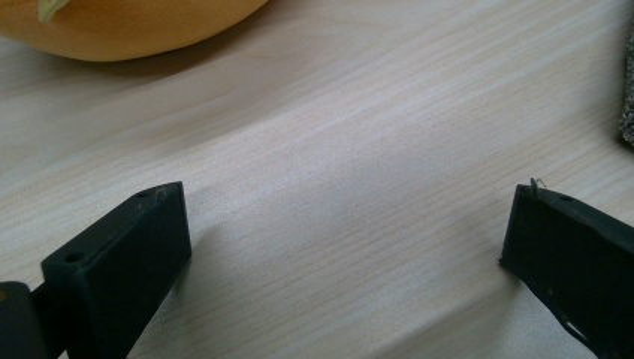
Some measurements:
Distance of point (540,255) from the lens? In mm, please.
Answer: Its depth is about 75 millimetres.
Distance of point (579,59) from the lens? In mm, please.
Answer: Its depth is about 134 millimetres.
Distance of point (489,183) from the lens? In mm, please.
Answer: Its depth is about 110 millimetres.
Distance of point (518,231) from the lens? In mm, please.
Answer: Its depth is about 81 millimetres.
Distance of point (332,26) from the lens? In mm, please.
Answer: Its depth is about 144 millimetres.
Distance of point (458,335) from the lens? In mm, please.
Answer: Its depth is about 91 millimetres.
